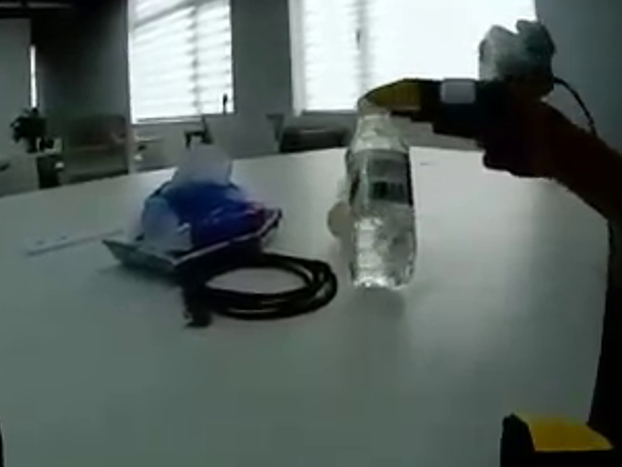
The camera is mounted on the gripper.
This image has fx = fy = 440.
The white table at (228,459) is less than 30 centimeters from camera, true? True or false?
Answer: true
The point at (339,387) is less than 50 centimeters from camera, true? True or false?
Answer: true
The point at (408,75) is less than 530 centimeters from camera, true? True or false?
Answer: true
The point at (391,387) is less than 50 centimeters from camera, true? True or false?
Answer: true
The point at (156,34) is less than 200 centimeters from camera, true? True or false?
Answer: false
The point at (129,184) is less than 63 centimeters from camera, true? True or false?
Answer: false
